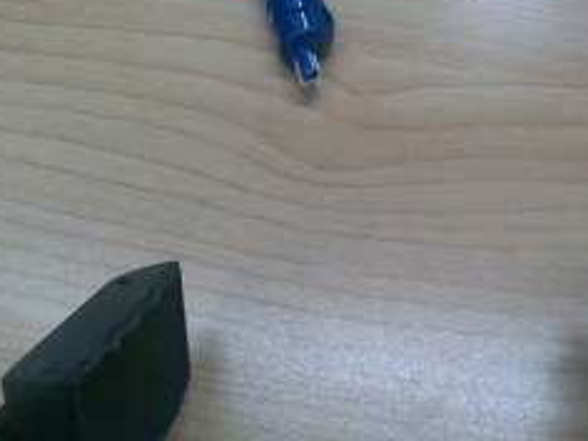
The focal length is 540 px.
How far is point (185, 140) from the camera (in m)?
0.131
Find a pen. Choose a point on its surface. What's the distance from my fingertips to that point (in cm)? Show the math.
Where the fingertips would meet: pixel (395, 292), depth ≈ 11.2 cm
Pen: pixel (295, 21), depth ≈ 13.8 cm
Forward = object depth - fingertip depth = 13.8 - 11.2 = 2.6 cm
Right of the fingertips ≈ -2.4 cm
Down from the fingertips ≈ -6.8 cm
Straight-line distance = √(forward² + right² + down²) = √(2.6² + (-2.4)² + (-6.8)²) = 7.7 cm
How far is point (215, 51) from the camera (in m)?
0.146
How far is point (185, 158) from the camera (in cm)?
12.8
